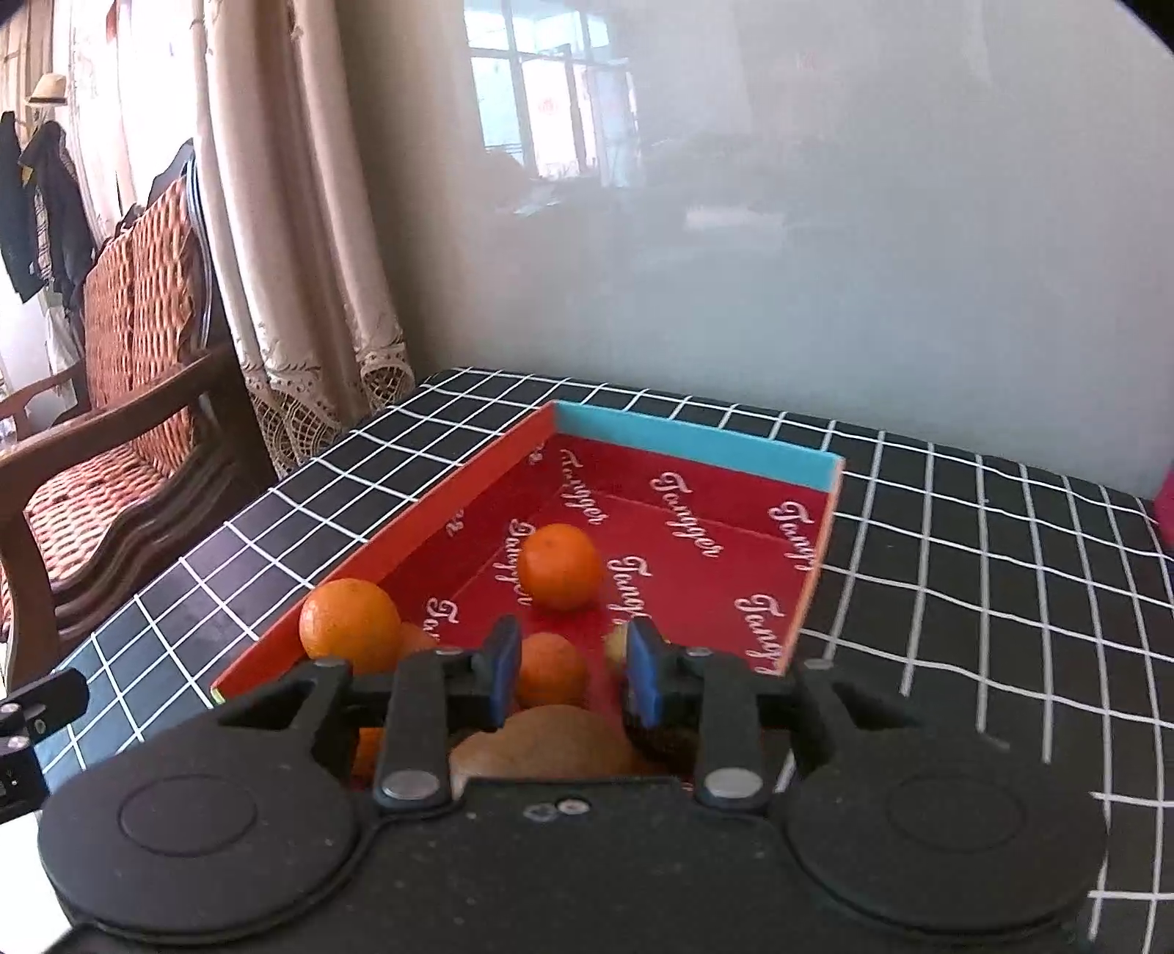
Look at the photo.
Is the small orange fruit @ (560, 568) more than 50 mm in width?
no

